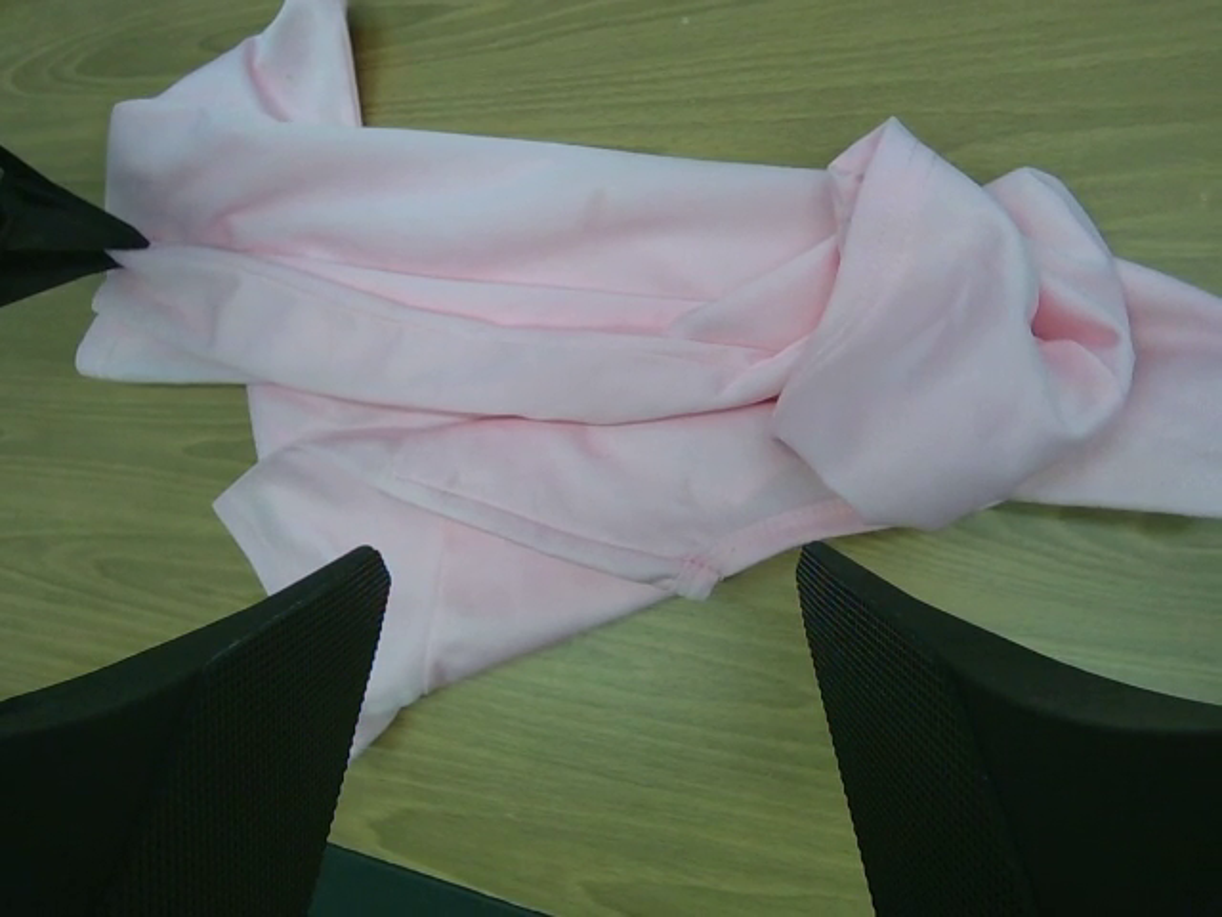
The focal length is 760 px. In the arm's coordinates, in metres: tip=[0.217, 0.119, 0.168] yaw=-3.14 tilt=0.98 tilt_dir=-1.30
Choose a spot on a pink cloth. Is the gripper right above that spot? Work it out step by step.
Pink cloth: pixel (583, 381)
Where the gripper would land: (740, 533)
Error right in the image ≈ -0.064 m
Error up in the image ≈ 0.062 m
Image right, in the arm's axes = (cos(yaw), sin(yaw)) = (cos(-3.14), sin(-3.14)) = (-1.000, -0.002)
Image up, in the arm's axes = (-sin(yaw), cos(yaw)) = (0.002, -1.000)
Move = error right * image right + error up * image up = -0.064 * (-1.000, -0.002) + 0.062 * (0.002, -1.000) = (0.064, -0.062) m
New position = tip + move = (0.217, 0.119) + (0.064, -0.062) = (0.281, 0.057) m
Distance to move = sqrt(0.064^2 + (-0.062)^2) = 0.089 m
Lined up (within 0.02 m)? 0.089 >= 0.02, so no
